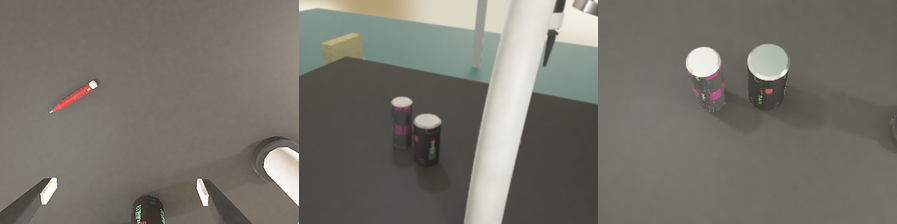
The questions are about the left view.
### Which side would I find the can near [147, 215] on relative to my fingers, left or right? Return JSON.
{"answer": "right"}

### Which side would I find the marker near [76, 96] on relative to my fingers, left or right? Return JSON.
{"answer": "left"}

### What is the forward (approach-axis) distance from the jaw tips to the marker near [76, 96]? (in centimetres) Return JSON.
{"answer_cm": 26.8}

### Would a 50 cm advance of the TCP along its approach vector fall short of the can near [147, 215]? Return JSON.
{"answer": false}

